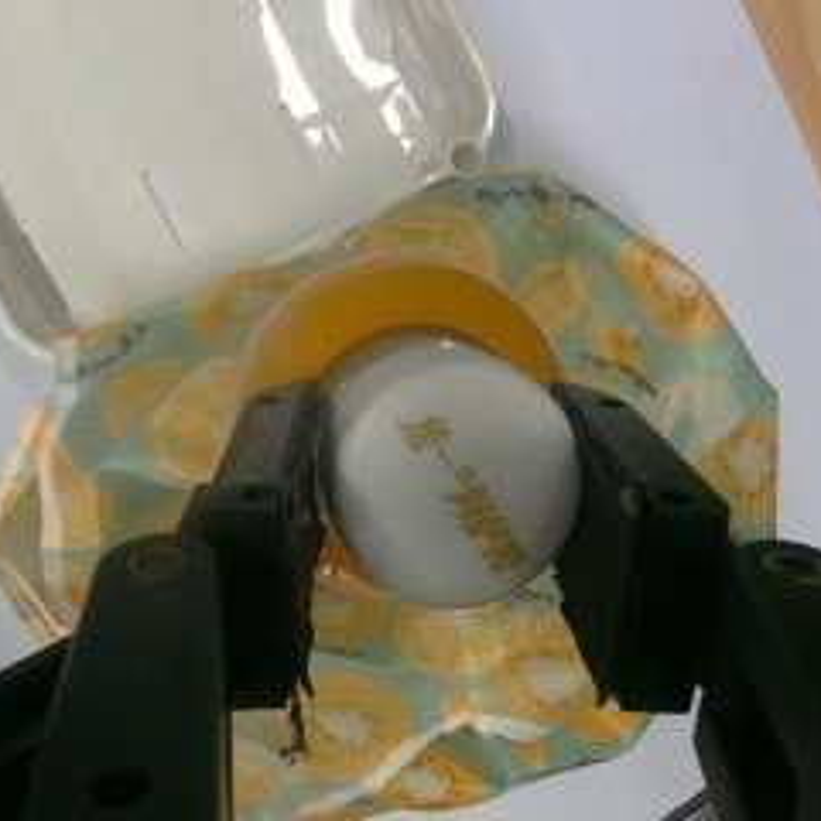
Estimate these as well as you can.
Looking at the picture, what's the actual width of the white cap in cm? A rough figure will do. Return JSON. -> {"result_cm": 3}
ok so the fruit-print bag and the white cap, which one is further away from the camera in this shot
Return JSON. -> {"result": "fruit-print bag"}
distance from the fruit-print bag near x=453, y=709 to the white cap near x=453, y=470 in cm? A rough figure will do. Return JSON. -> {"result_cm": 21}
